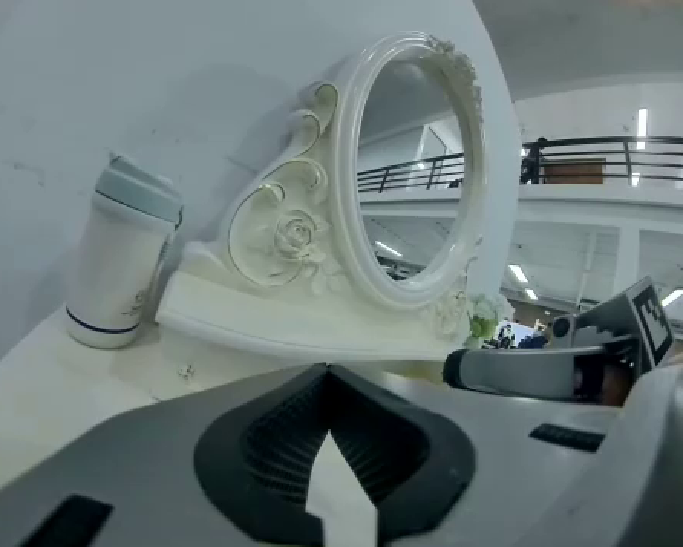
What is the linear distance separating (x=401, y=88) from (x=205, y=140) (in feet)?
1.47

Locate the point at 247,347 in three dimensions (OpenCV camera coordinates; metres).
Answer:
(-0.070, 0.056, 0.163)

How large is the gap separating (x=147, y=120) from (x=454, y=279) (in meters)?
0.70

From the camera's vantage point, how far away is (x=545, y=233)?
2.88m

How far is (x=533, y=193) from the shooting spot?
2.55 m

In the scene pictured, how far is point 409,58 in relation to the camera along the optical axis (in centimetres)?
38.3

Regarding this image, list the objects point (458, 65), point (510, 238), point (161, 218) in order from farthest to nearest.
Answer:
point (510, 238) → point (458, 65) → point (161, 218)

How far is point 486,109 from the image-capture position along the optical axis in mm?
691

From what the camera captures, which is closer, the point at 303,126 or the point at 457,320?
the point at 303,126

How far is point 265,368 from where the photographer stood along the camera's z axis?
0.20 meters

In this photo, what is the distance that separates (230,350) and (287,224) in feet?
0.56

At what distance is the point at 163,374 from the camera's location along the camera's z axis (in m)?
0.15

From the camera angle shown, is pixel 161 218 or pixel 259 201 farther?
pixel 259 201

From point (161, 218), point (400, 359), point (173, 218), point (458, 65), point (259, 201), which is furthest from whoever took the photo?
point (458, 65)

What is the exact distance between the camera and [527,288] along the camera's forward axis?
18.156 ft

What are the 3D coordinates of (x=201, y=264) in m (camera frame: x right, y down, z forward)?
(-0.167, -0.008, 0.249)

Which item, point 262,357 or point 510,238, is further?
point 510,238

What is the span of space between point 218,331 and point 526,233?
4.47 metres

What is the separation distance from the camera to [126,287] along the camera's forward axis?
168 mm

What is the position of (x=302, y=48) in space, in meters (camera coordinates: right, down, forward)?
(-0.067, -0.397, 0.293)

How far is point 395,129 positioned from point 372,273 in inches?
13.06

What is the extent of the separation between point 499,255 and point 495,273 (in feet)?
0.31

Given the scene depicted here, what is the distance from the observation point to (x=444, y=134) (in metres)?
0.56
